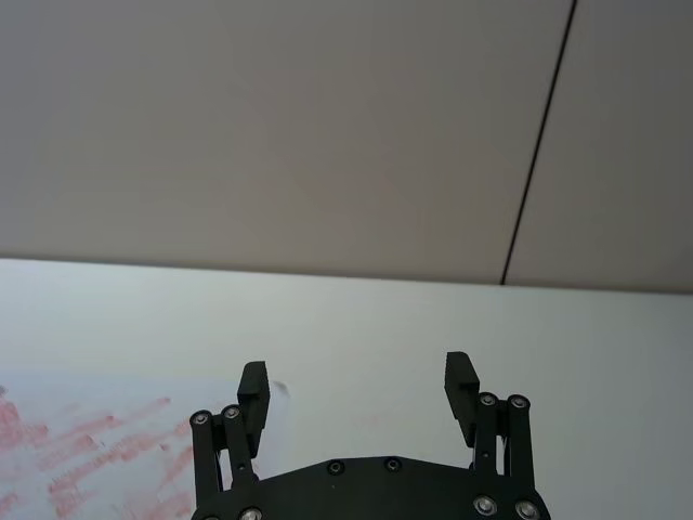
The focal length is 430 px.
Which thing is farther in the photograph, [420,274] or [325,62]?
[420,274]

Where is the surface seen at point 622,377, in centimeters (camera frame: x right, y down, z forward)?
(22.8, 9.7, 35.1)

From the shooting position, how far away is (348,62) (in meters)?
0.351

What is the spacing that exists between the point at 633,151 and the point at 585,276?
0.135 m

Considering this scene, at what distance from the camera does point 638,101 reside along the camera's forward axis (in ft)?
1.141

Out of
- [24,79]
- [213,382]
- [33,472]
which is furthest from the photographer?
[24,79]

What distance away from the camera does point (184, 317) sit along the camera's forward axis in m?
0.400

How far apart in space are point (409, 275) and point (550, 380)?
172 millimetres

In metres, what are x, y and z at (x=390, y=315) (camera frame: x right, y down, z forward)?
(0.041, 0.053, 0.407)

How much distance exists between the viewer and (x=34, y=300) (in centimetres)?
40.6

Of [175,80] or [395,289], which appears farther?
[395,289]

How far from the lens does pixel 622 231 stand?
41.1cm

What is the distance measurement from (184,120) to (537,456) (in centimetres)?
39.8

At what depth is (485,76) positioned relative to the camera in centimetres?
34.7

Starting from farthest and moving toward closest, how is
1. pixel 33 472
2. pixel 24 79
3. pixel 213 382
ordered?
1. pixel 24 79
2. pixel 213 382
3. pixel 33 472

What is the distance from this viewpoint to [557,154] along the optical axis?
1.238ft

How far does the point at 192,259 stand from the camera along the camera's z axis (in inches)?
18.71

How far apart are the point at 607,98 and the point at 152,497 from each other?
447mm

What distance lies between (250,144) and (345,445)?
27.3cm

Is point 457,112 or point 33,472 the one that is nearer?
point 33,472

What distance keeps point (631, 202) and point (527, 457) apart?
355 mm

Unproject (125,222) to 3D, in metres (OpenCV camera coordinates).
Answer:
(-0.239, -0.041, 0.457)

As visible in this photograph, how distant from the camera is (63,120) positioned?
1.314 ft
